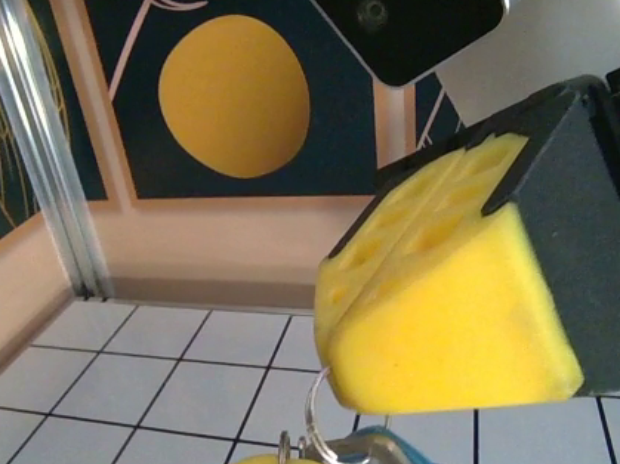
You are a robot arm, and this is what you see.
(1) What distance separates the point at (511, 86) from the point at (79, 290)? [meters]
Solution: 0.747 meters.
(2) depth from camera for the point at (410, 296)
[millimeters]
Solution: 98 millimeters.
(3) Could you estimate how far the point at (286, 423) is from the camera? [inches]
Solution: 20.3 inches.
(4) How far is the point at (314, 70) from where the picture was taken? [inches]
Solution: 24.7 inches.
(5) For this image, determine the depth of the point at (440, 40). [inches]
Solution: 6.0 inches.
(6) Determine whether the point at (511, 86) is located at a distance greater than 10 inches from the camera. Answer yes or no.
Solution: No.
